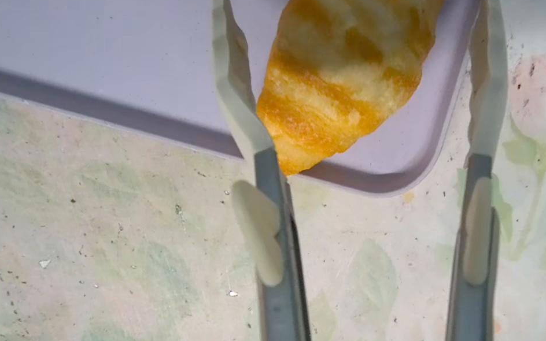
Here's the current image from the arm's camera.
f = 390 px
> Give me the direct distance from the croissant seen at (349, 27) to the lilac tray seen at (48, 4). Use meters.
~0.160 meters
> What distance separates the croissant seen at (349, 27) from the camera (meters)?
~0.164 meters
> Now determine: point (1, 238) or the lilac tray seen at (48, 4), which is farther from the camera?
point (1, 238)
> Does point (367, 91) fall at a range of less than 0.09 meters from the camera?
no
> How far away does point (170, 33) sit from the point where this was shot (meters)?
~0.229 meters
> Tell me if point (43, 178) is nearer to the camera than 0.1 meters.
no
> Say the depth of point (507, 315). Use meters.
~0.219 meters
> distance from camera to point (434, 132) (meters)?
~0.206 meters
